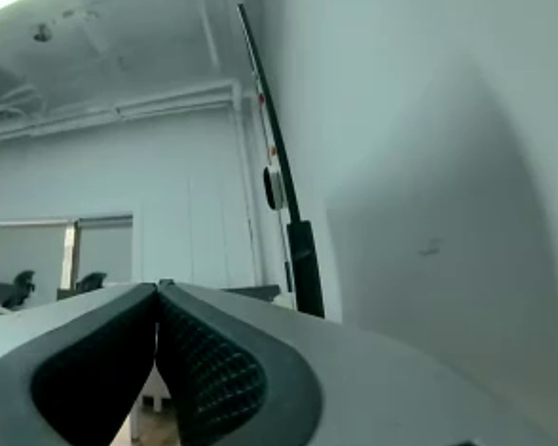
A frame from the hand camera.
When the point at (223, 268) and the point at (350, 224) are compared by camera distance, the farther is the point at (223, 268).
Measured point to point, the point at (350, 224) and the point at (25, 23) are 3.44 metres apart.
Of the point at (25, 23) and the point at (416, 143), the camera is farther from the point at (25, 23).
By my estimate, the point at (0, 57) is 1.80 metres from the camera.
The estimated depth of the point at (124, 111) from the camera is 2.45 metres.
In the real scene, the point at (416, 143) and the point at (158, 270) are separated by 2.31 metres, point to point.
By my estimate, the point at (158, 270) is 2.52 metres from the camera.
